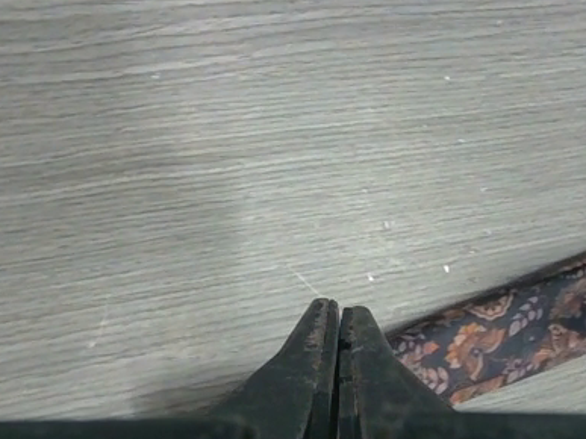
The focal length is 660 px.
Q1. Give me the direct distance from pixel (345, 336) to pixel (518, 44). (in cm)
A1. 19.5 centimetres.

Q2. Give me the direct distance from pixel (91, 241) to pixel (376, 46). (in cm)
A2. 12.6 centimetres.

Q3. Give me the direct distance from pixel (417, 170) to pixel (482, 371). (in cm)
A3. 9.1 centimetres.

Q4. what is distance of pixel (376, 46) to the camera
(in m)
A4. 0.250 metres.

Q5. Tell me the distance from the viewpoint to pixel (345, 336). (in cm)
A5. 11.7 centimetres.

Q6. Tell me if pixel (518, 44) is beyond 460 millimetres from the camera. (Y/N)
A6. N.

